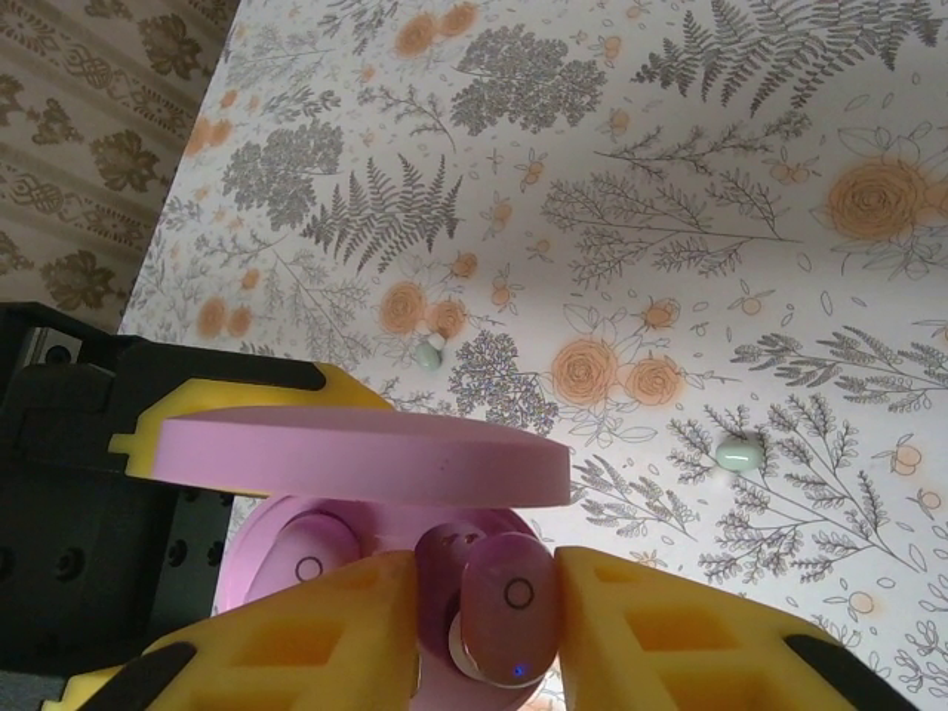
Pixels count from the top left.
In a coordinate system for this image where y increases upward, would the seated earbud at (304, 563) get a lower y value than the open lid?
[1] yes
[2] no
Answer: [1] yes
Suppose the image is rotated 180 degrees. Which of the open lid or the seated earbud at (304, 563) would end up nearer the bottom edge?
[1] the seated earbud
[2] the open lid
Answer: [2] the open lid
